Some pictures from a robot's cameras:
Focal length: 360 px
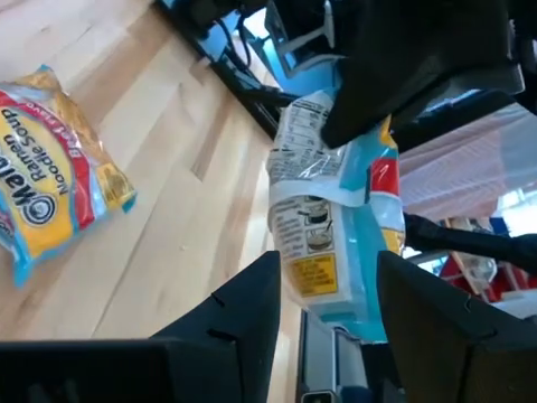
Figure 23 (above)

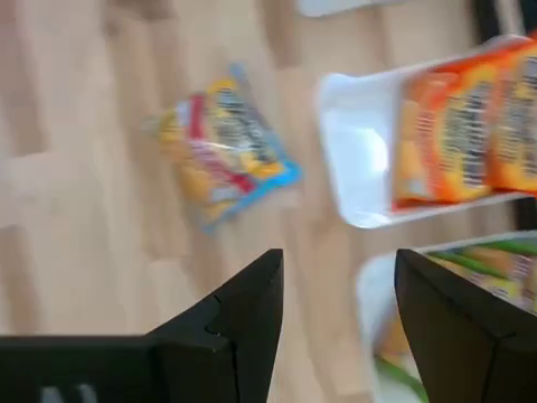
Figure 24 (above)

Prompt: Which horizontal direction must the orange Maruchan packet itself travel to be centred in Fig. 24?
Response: left

